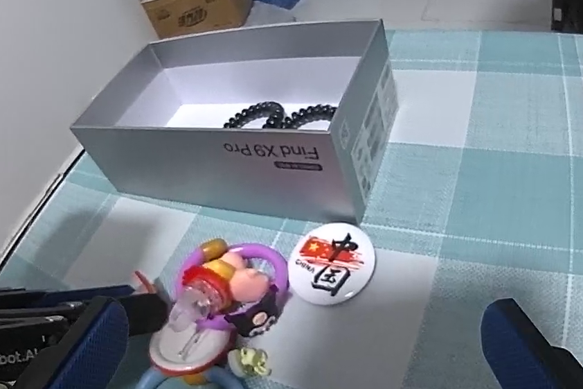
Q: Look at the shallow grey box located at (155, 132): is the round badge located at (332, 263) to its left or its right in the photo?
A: right
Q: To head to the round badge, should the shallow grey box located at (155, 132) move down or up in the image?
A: down
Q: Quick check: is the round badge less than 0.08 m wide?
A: Yes.
